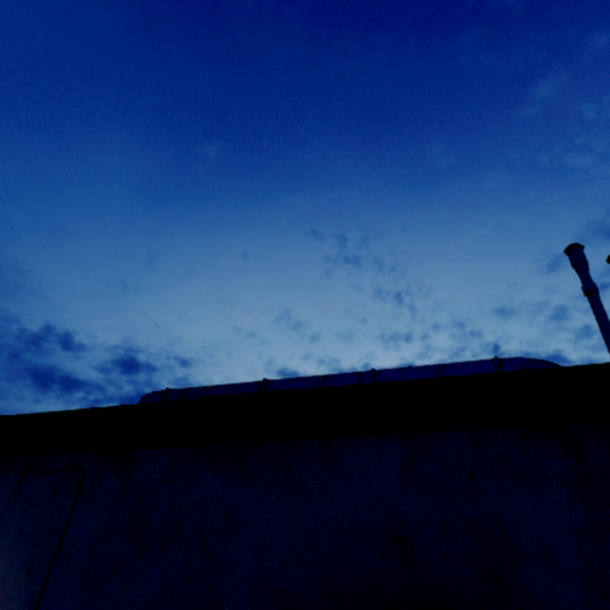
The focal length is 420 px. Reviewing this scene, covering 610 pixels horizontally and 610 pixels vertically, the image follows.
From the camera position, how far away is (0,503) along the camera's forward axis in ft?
9.92

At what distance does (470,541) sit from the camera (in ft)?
6.51

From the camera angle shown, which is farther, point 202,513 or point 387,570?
point 202,513

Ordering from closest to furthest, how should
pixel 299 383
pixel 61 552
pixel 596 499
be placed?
pixel 596 499 → pixel 61 552 → pixel 299 383

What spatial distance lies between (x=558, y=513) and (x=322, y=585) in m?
1.13

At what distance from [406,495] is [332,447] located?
1.51ft

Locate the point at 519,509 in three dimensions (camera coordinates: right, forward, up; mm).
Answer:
(993, 1970, -941)

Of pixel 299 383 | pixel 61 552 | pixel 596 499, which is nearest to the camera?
pixel 596 499

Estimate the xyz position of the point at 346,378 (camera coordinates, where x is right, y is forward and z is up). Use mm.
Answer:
(382, 3696, -634)

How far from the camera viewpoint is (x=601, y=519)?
1842 millimetres

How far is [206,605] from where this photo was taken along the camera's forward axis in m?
2.27

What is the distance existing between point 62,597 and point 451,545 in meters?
2.06

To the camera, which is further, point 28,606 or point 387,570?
point 28,606

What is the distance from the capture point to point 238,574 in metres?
2.29

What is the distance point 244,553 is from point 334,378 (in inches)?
64.5

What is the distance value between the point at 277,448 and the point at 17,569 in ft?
5.32

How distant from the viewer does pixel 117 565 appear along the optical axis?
2537 mm

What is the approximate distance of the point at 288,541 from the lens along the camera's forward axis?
7.46 feet

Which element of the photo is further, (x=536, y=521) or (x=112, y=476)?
(x=112, y=476)

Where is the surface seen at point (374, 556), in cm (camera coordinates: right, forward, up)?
(34, 210, -118)

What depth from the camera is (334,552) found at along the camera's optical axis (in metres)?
2.17

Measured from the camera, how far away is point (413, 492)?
2169 millimetres

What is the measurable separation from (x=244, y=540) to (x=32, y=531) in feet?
4.57
